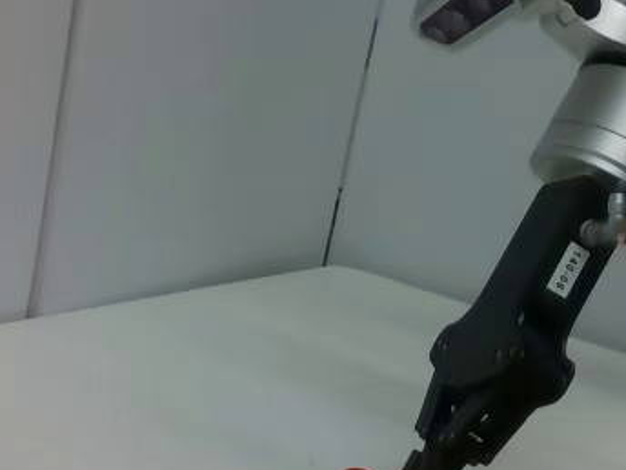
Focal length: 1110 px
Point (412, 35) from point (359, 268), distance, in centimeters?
20.9 cm.
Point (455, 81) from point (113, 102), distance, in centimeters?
35.0 cm.
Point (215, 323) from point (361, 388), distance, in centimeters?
12.7 cm.
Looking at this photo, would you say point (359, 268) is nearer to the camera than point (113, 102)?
No.
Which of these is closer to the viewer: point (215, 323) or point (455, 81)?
Point (215, 323).
